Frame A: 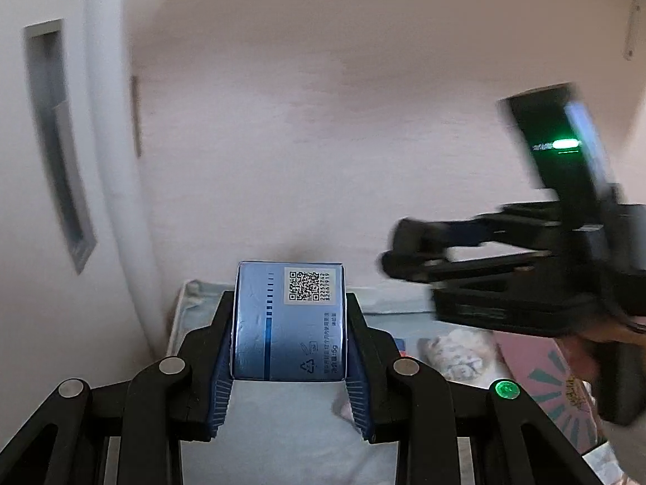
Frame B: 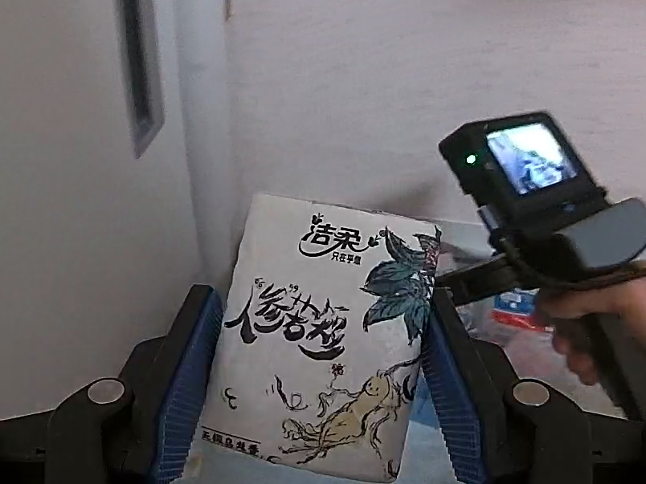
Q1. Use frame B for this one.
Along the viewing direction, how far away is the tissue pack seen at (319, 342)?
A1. 10.1 cm

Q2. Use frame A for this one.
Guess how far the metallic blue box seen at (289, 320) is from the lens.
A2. 10.1 cm

